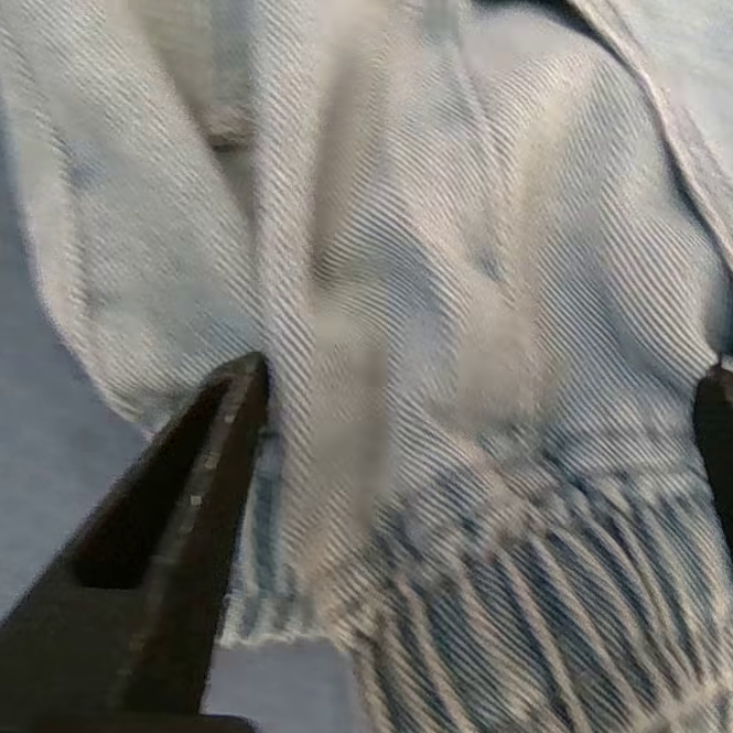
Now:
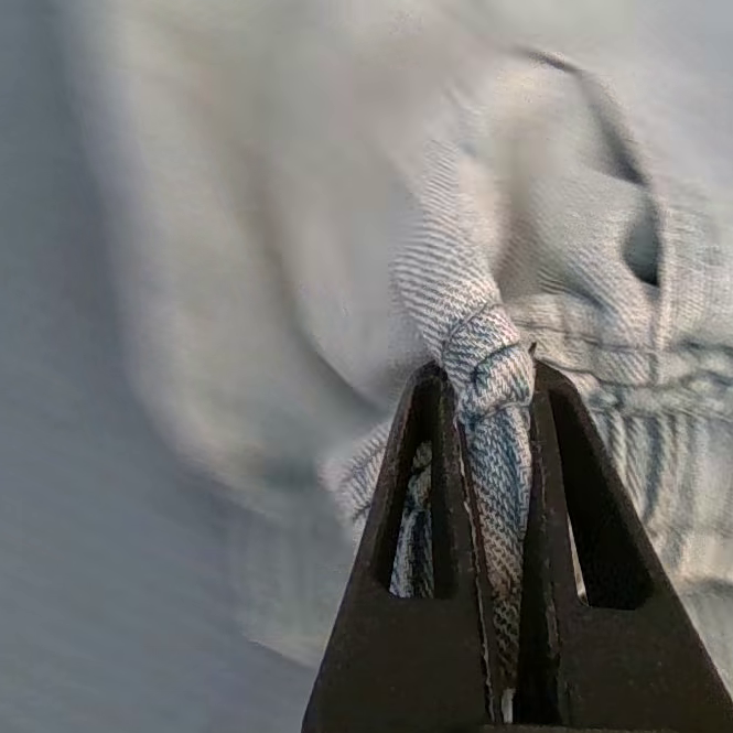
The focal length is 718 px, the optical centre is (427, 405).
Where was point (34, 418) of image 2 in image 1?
out of view
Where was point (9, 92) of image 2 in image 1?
out of view
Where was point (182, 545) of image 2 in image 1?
[61, 503]
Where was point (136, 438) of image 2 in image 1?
out of view
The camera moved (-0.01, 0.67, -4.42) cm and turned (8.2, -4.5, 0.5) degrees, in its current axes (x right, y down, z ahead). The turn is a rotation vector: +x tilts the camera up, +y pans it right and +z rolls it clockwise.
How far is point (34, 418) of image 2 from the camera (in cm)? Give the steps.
Same point in image 1: out of view, so can't triangulate
Depth ≈ 21.0 cm
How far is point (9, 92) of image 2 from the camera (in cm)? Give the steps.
Same point in image 1: out of view, so can't triangulate
Depth ≈ 20.7 cm
